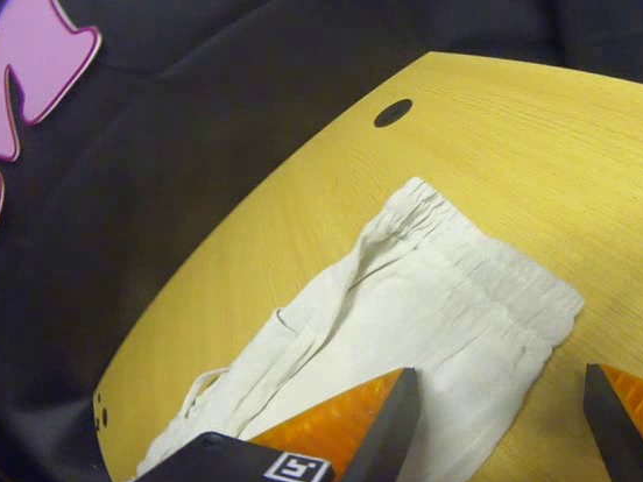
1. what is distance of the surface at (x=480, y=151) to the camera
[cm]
It's roughly 25.0 cm from the lens.
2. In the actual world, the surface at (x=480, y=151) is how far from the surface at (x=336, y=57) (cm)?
Straight line: 33.8 cm.
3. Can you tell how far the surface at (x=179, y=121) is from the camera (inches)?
Depth: 18.5 in.
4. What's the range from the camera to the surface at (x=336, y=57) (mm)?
484 mm.
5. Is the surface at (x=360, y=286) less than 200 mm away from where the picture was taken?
No.
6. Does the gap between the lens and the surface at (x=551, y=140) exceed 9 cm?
Yes.
